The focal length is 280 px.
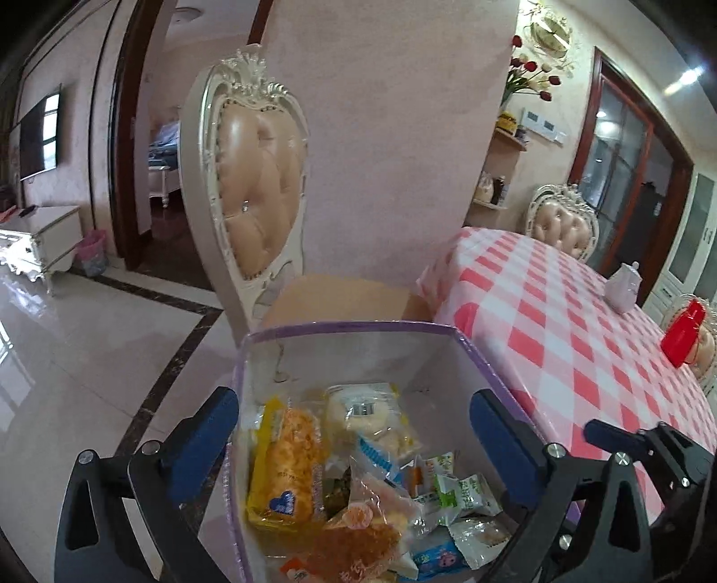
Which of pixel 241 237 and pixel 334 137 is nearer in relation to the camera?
pixel 241 237

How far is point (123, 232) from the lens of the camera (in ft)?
4.14

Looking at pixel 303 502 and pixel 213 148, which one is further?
pixel 213 148

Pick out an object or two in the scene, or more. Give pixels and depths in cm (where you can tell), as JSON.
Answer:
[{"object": "pink-and-white checked cloth", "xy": [583, 341], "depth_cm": 33.8}, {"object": "red bottle", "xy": [684, 334]}, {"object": "white jug", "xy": [625, 287]}, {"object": "round white bun pack", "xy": [363, 411], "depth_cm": 27.2}, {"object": "purple-rimmed white box", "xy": [350, 330], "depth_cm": 28.5}, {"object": "yellow cake pack", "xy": [287, 467], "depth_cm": 16.5}]

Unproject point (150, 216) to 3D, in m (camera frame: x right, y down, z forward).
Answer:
(-1.538, -0.698, 1.588)

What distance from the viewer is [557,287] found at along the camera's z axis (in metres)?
0.51

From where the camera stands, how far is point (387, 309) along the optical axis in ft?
2.44

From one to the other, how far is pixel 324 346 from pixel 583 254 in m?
1.69

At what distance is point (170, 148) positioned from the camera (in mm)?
2061

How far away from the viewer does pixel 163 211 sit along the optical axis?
2.13 metres

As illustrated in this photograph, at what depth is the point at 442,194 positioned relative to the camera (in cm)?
101.2

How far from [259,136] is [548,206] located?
4.911 ft

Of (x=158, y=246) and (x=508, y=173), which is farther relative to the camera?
(x=158, y=246)

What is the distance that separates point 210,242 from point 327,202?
81.0 cm

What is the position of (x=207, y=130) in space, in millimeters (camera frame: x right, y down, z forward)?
(-195, -239, 275)

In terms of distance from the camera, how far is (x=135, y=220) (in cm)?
131.4

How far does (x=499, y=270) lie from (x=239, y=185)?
19.18 inches

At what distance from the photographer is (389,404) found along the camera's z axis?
0.29 meters
